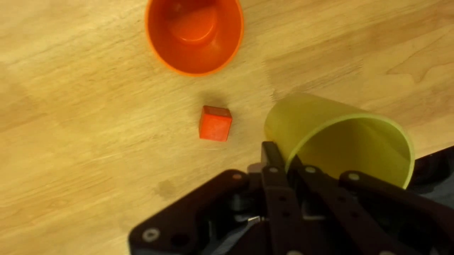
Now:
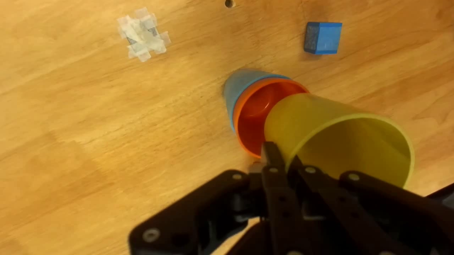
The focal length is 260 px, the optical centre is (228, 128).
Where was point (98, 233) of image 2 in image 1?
[35, 168]
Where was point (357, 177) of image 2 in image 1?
on the gripper
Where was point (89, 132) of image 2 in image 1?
[13, 51]
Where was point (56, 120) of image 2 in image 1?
out of view
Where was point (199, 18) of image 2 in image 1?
out of view
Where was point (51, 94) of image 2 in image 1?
out of view
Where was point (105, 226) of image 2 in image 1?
[42, 162]
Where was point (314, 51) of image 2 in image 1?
out of view
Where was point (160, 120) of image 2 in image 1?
[92, 45]
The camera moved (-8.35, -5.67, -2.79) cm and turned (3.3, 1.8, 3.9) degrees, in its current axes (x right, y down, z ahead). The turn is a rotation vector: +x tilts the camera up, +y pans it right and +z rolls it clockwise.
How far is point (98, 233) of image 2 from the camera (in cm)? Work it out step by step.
In image 1: (35, 168)
Lens distortion: small
With the camera's turn undone = (35, 168) rotated by (-3.3, -1.8, -3.9) degrees = (23, 199)
Shift in x = 23 − 98 = -75 px
Pixels from centre = 23 − 228 = -205 px
Depth = (focal length × move right − pixels from centre × move ahead) / shift = (260 × (-8.35) − (-205) × (-2.79)) / (-75) = (-2171 − 571.95) / (-75) = -2742.95 / (-75) = 36.6 cm
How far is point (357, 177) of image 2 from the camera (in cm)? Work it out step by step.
In image 1: it moves with the camera, so can't triangulate
Depth ≈ 11.9 cm
